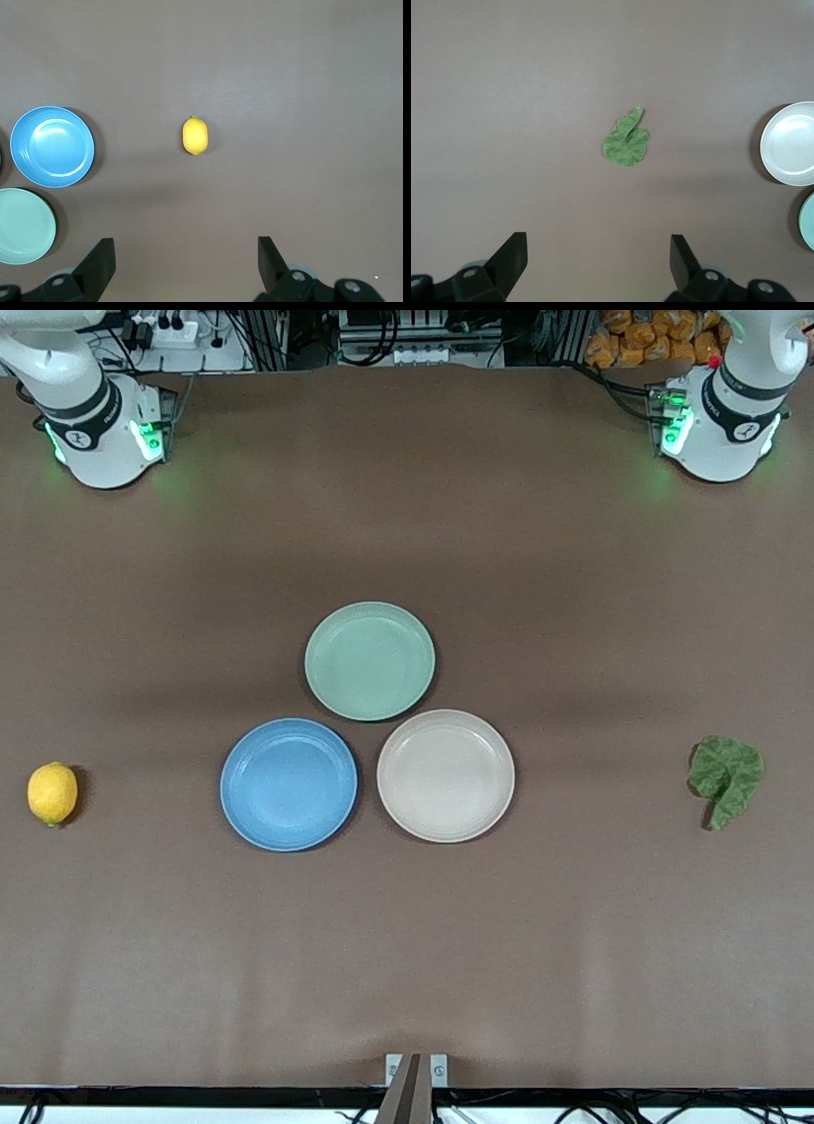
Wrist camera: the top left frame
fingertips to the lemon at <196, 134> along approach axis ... 39.6 centimeters
